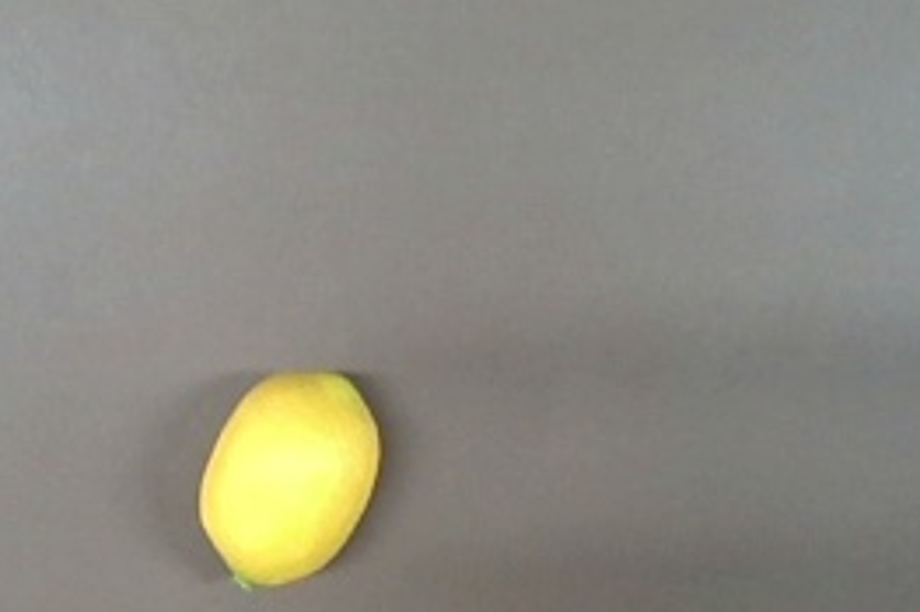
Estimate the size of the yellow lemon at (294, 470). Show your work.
Real span ≈ 8.8 cm
Endpoints: (238, 583), (342, 377)
Span in pixels = √((342 - 238)² + (583 - 377)²) = 231 px
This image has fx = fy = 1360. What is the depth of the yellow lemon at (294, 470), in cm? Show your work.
Distance from the camera = focal length · real span / span in pixels = 1360 · 8.8 / 231 = 51.8 cm
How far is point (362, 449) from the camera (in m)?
0.510
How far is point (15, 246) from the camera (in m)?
0.538
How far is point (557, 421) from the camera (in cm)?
55.5
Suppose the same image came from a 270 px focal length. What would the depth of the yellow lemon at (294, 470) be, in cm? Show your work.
Distance from the camera = focal length · real span / span in pixels = 270 · 8.8 / 231 = 10.3 cm
